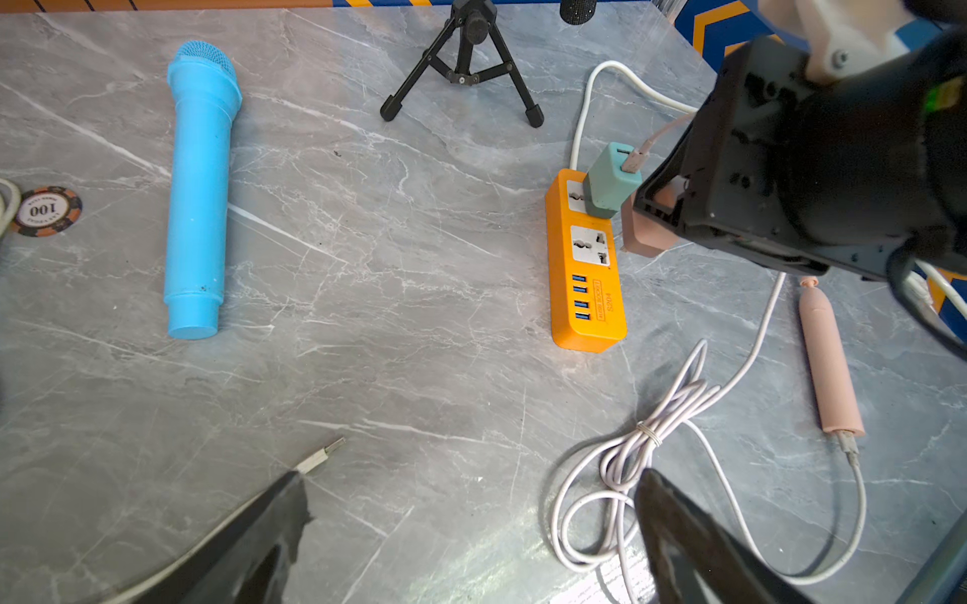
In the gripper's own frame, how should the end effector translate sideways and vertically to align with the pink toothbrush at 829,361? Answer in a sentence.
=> The sideways and vertical offset from the gripper's axis to the pink toothbrush at 829,361 is 327 mm to the right and 103 mm down.
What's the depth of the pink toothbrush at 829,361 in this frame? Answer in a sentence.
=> The pink toothbrush at 829,361 sits 310 mm from the camera.
